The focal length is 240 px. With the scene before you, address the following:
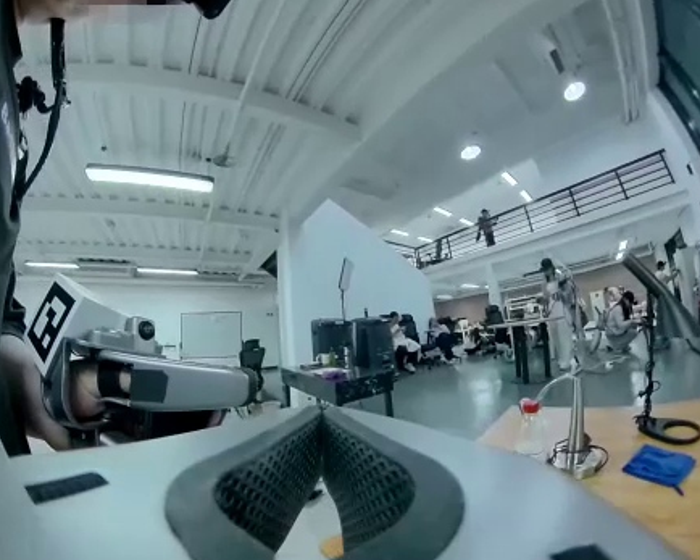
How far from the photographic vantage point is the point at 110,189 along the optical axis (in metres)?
2.029

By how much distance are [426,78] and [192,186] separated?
6.708 ft

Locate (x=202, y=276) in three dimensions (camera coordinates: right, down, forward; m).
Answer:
(-3.210, -0.101, 4.774)

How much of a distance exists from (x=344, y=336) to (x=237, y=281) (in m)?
3.144

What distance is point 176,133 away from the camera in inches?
64.62

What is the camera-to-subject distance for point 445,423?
81.22 inches

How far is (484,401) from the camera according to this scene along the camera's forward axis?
93.66 inches

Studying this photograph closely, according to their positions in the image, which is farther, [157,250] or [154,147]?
[157,250]

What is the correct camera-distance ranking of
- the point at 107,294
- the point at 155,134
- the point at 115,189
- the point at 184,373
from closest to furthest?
the point at 184,373 < the point at 155,134 < the point at 115,189 < the point at 107,294

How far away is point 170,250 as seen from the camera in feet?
13.007

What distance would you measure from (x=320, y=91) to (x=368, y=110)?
0.429 metres

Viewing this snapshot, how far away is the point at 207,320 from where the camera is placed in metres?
4.481

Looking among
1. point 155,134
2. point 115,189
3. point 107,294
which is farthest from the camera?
point 107,294

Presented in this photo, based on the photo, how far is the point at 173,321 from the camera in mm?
4311

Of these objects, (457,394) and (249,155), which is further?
(457,394)

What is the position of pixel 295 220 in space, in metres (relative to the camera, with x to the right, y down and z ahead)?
(-0.718, -0.809, 3.186)

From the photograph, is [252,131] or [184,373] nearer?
[184,373]

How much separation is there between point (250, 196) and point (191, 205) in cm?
84.9

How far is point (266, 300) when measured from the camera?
529.5cm

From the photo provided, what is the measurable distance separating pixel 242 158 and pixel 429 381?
3796mm

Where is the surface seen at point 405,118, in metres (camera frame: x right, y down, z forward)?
(0.440, -1.235, 1.689)

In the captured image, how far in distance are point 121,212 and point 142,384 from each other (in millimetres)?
3572

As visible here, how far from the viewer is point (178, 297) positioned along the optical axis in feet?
14.584
